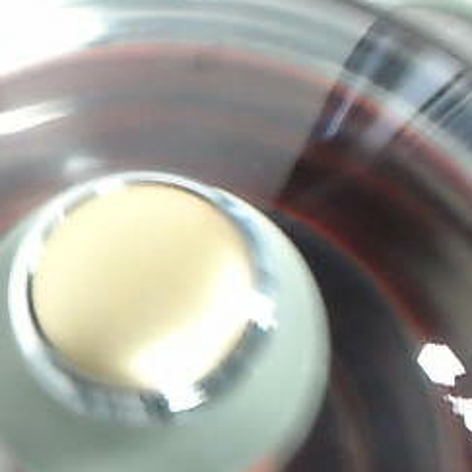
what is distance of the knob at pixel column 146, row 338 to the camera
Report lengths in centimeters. About 14.9 cm.
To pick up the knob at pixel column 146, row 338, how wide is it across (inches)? About 1.5 in.
